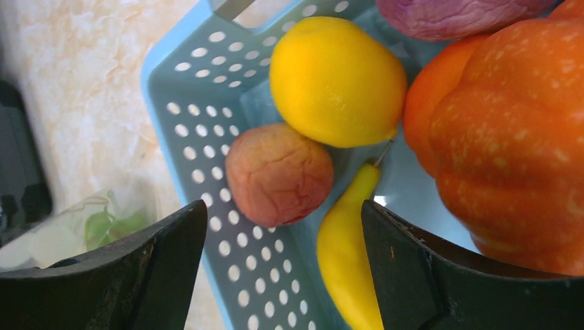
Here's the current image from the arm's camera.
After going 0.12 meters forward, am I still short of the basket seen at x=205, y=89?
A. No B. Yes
A.
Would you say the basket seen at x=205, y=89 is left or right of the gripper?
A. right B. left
B.
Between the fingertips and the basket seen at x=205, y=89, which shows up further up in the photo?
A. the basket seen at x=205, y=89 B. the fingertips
A.
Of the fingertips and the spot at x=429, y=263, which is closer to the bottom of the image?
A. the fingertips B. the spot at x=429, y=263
B.
